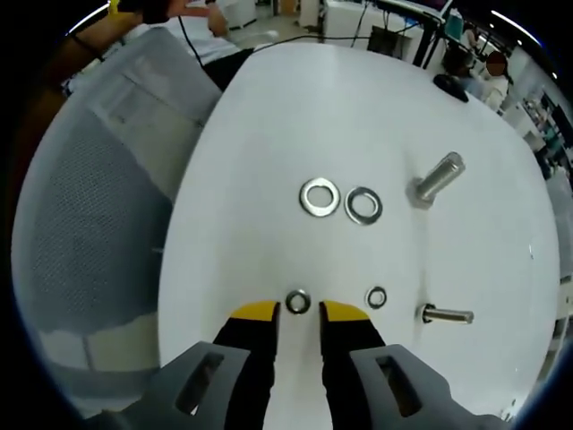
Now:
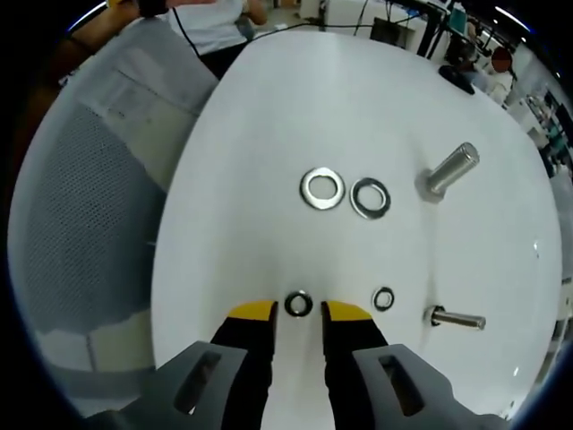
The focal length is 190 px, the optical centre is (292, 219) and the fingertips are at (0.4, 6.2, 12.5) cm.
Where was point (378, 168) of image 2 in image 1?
[371, 178]
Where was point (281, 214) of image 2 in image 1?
[282, 221]
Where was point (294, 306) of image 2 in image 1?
[294, 304]
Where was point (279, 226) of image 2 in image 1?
[280, 232]
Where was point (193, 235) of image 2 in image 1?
[199, 241]
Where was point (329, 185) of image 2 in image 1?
[325, 194]
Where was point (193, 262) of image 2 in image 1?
[199, 266]
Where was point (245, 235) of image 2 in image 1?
[248, 240]
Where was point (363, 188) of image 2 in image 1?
[356, 197]
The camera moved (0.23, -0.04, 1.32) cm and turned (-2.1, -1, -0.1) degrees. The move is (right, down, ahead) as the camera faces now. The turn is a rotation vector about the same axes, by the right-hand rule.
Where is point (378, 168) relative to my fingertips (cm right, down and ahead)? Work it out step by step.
In image 1: (371, 178)
Lens distortion: small
Without the rotation = (371, 178) rotated by (2.1, 1, 0.1) degrees = (376, 170)
Parallax in x = 376 − 378 = -2 px, too small to triangulate
Estimated depth ≈ 14.9 cm
Right of the camera ≈ 7.4 cm
Down from the camera ≈ -4.4 cm
From the fingertips = (right, down, depth) − fingertips = (7.4, -4.4, 14.9) − (0.4, 6.2, 12.5) = (7.0, -10.6, 2.4) cm
Between the fingers? no
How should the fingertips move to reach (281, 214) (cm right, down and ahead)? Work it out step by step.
In image 1: (282, 221)
Lens distortion: small
Without the rotation = (282, 221) rotated by (2.1, 1, 0.1) degrees = (285, 214)
Parallax in x = 285 − 281 = 4 px, too small to triangulate
Estimated depth ≈ 14.0 cm
Right of the camera = (x − centre x) × depth / focal length = (281 − 292) × 14.0 / 190 = -0.8 cm
Down from the camera = (y − centre y) × depth / focal length = (214 − 219) × 14.0 / 190 = -0.4 cm
From the fingertips = (right, down, depth) − fingertips = (-0.8, -0.4, 14.0) − (0.4, 6.2, 12.5) = (-1.2, -6.6, 1.5) cm
Between the fingers? no
